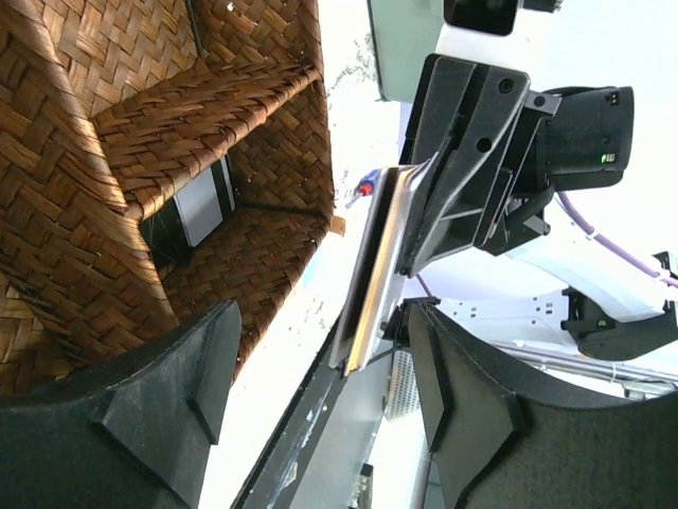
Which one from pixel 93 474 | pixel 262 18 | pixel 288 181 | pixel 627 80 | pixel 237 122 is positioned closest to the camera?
pixel 93 474

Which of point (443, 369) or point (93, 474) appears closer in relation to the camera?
point (93, 474)

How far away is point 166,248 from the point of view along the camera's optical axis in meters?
0.236

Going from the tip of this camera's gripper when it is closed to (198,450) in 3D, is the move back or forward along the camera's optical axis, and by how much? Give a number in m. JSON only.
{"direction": "back", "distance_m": 0.043}

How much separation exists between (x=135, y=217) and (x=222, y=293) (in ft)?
0.391

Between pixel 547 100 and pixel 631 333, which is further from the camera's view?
pixel 631 333

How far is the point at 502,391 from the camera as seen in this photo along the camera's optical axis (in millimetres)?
70

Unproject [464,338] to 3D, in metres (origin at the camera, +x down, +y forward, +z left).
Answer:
(0.020, 0.105, -0.031)

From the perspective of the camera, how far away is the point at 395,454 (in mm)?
1186

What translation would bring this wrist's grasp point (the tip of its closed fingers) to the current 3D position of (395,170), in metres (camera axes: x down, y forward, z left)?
(-0.051, 0.000, -0.026)

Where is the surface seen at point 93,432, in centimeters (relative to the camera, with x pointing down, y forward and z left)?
(2.6, 6.2, 3.8)

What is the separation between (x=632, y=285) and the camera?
409mm

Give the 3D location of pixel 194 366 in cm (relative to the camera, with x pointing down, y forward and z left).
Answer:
(2.7, 10.3, 3.7)

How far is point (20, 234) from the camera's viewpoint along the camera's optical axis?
0.435ft

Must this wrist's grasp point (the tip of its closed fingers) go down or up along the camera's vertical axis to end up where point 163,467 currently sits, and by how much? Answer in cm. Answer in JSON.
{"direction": "down", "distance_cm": 2.4}

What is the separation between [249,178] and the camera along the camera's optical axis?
286 millimetres

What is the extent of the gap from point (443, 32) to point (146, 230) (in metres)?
0.203

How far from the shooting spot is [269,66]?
0.753 feet

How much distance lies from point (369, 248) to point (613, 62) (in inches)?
29.22

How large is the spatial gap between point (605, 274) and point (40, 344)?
1.472ft

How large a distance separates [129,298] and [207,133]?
0.222ft

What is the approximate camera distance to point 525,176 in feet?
1.085

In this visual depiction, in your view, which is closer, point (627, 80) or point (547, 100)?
point (547, 100)

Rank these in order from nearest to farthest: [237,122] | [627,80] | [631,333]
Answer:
1. [237,122]
2. [631,333]
3. [627,80]

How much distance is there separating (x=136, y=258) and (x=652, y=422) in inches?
4.80

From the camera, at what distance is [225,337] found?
0.130 meters

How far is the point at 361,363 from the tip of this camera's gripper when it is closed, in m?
0.034
